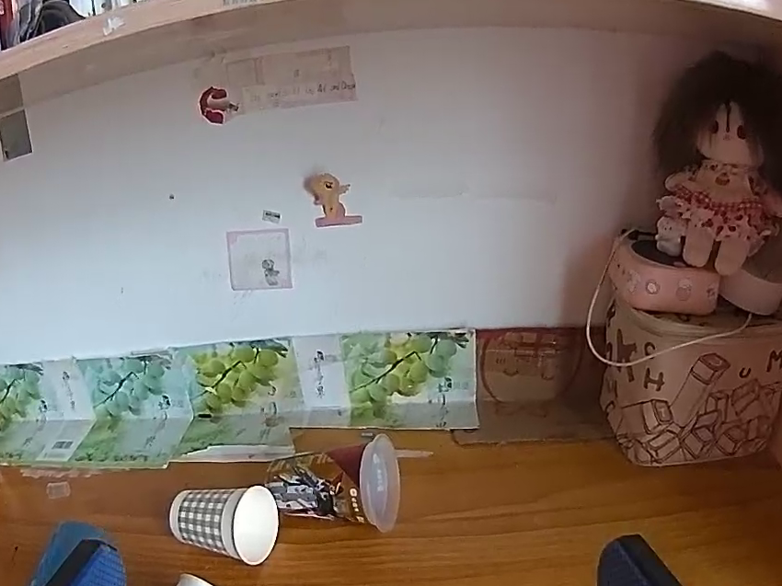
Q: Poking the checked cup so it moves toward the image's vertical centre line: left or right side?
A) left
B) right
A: A
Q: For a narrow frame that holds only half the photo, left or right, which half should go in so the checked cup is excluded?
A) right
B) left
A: A
